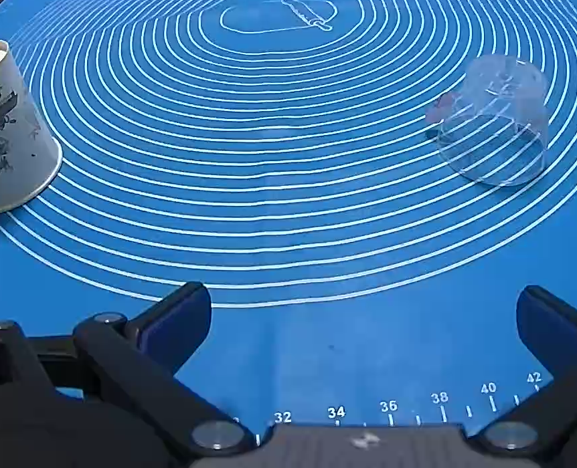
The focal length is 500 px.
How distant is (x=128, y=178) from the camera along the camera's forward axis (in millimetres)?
261

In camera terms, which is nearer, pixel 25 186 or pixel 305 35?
pixel 25 186

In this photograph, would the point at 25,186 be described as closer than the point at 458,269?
No

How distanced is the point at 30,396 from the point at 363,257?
166 millimetres

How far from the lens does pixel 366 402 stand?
0.175 meters

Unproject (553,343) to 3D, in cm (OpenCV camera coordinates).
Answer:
(6.2, 2.8, 10.6)

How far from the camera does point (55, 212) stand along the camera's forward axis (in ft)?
0.817

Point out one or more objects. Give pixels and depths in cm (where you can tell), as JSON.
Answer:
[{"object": "blue mat", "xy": [300, 214], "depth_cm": 23.5}, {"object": "clear glass cup", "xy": [497, 128]}]

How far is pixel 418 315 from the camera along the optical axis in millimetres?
195

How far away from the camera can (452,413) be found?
0.167m

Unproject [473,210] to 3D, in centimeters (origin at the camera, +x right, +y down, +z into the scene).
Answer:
(8.8, -1.0, 22.7)

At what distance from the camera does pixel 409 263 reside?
212 mm

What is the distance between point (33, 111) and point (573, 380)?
274mm

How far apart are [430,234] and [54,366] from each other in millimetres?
173

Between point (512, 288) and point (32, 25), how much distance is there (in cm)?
46.9

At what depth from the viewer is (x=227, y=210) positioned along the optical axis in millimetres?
241

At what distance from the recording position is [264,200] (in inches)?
9.58
